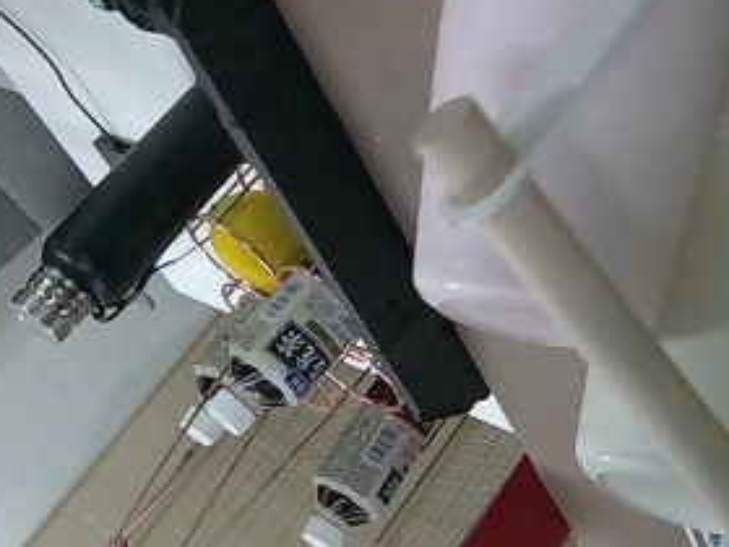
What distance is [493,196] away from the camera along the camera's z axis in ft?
0.69

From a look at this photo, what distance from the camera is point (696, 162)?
27.4 cm

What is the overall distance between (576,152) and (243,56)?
0.34 m

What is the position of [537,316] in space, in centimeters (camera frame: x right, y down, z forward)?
(3.9, 1.0, 27.4)

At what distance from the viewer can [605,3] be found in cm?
23.3

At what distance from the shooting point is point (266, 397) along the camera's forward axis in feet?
2.60

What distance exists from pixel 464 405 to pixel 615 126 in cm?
52.6

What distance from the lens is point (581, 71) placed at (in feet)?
0.71

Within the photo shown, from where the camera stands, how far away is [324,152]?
24.70 inches

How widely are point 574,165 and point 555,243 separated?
0.04 meters

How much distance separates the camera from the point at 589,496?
2.715 ft

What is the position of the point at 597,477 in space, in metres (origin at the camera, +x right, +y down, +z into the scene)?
(0.060, 0.052, 0.310)

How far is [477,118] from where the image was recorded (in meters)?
0.21

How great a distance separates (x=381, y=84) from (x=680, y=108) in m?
0.31

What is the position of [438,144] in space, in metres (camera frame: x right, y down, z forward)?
(0.013, -0.022, 0.208)

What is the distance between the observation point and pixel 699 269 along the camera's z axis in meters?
0.29
